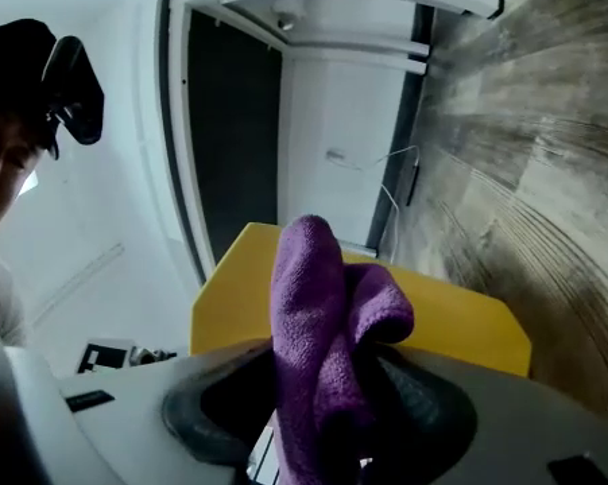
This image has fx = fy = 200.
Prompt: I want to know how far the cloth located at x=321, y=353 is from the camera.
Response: 3.2 inches.

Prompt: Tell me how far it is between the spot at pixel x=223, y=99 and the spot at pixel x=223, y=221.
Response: 18.1 inches.

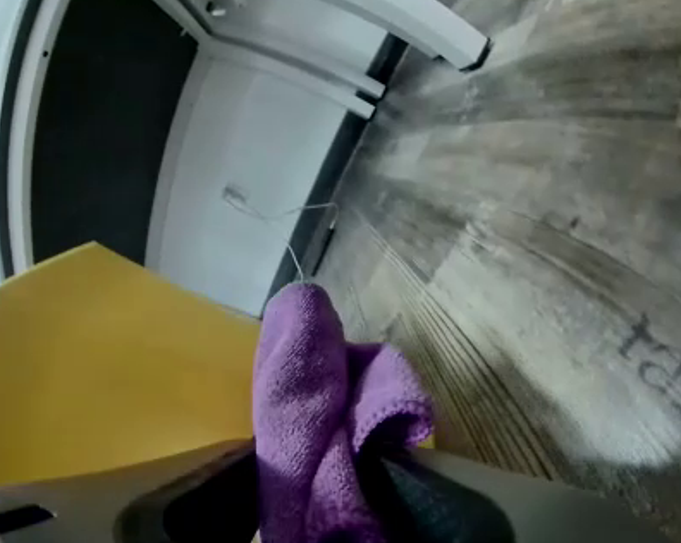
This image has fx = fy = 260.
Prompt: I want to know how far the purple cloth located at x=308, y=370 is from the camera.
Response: 3.5 inches.

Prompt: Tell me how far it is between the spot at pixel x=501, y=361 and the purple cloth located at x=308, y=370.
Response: 5.5 inches.

